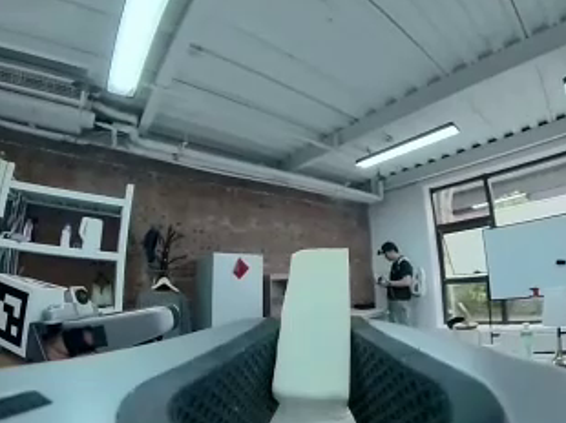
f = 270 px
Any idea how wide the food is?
1.0 inches
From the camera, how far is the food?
3.6 inches
